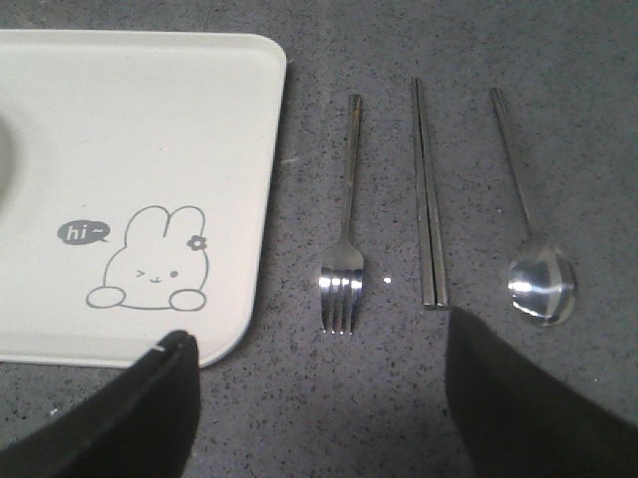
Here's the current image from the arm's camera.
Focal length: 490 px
<question>Does the point at (550, 215) lie beyond 62 cm of the camera?</question>
<answer>nope</answer>
<question>Estimate the camera's range to the point at (38, 286).</question>
<answer>about 28.4 cm</answer>
<question>how far away is the point at (62, 273) from the camera in this shot</question>
<answer>about 28.8 cm</answer>
<question>Compare the depth of the point at (343, 406) and the point at (194, 187); which is closer to the camera?</question>
<answer>the point at (343, 406)</answer>
